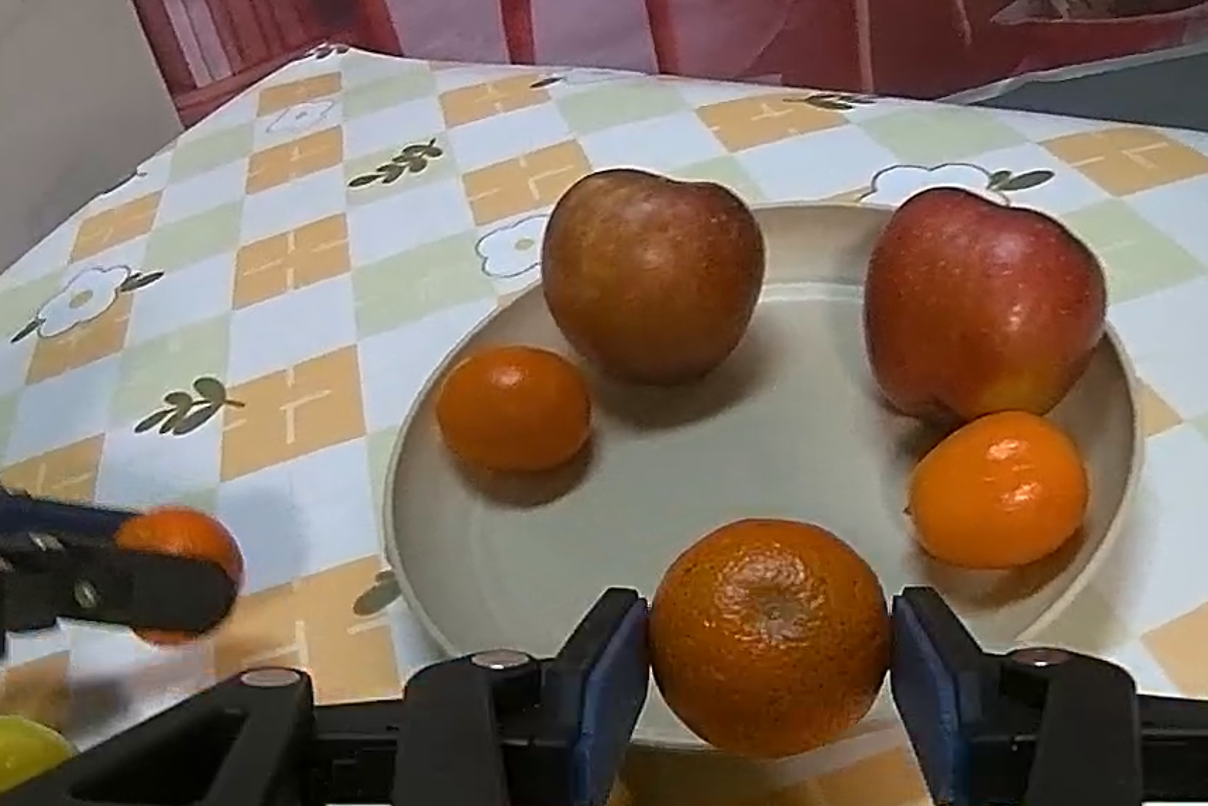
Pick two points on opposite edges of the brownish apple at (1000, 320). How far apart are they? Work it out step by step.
Physical span ≈ 5.9 cm
Edge pixels: (865, 281), (1093, 348)
Span in pixels = √((1093 − 865)² + (348 − 281)²) = 238 px
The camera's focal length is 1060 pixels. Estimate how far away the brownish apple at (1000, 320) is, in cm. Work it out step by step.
Distance from the camera = focal length × physical span / span in pixels = 1060 × 5.9 / 238 = 26.3 cm
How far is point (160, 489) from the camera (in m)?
0.318
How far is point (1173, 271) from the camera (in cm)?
33.1
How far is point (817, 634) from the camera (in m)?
0.134
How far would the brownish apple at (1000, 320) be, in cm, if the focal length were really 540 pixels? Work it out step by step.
Distance from the camera = focal length × physical span / span in pixels = 540 × 5.9 / 238 = 13.4 cm
